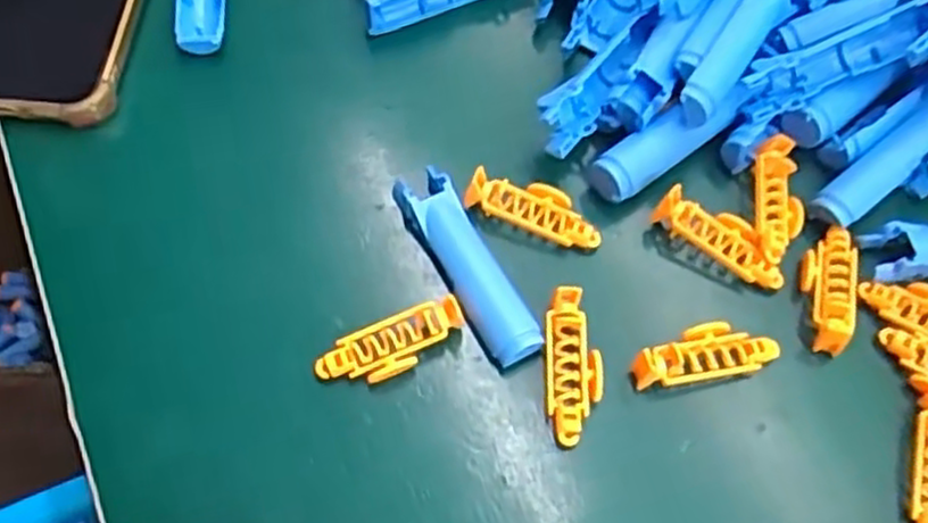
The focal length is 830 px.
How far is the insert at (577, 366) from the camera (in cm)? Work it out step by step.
Opposite edges: (574, 285), (573, 447)
Real size ≈ 5.1 cm
Size in pixels = sqrt((574 - 573)^2 + (447 - 285)^2) = 162 px
Depth = focal length * real size / size in pixels = 830 * 5.1 / 162 = 26.1 cm
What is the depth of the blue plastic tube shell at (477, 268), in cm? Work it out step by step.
Opposite edges: (400, 180), (513, 365)
Real size ≈ 7.3 cm
Size in pixels = sqrt((513 - 400)^2 + (365 - 180)^2) = 217 px
Depth = focal length * real size / size in pixels = 830 * 7.3 / 217 = 27.9 cm
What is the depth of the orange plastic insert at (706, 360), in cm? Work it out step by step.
Opposite edges: (630, 368), (778, 343)
Real size ≈ 4.8 cm
Size in pixels = sqrt((778 - 630)^2 + (368 - 343)^2) = 150 px
Depth = focal length * real size / size in pixels = 830 * 4.8 / 150 = 26.6 cm
